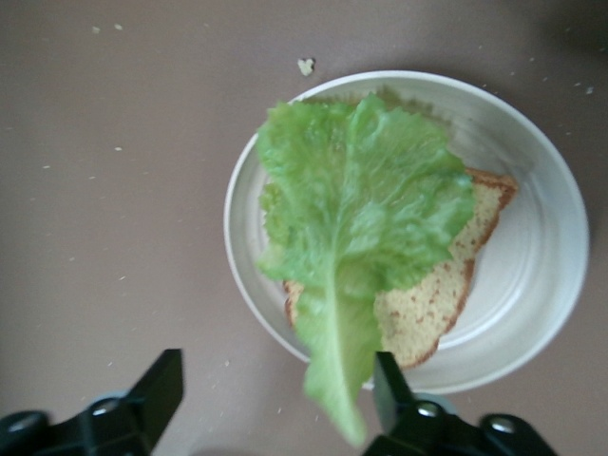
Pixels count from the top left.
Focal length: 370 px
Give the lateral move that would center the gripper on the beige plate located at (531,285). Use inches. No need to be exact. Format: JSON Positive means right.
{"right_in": 5}

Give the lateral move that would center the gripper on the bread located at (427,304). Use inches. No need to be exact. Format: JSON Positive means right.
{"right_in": 3}

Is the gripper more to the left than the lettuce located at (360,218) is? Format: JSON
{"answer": true}

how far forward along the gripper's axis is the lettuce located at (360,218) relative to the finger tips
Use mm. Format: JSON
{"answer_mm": 29}

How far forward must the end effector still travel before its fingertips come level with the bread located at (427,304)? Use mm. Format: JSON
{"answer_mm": 54}

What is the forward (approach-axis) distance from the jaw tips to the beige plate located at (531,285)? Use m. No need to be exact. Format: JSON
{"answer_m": 0.04}

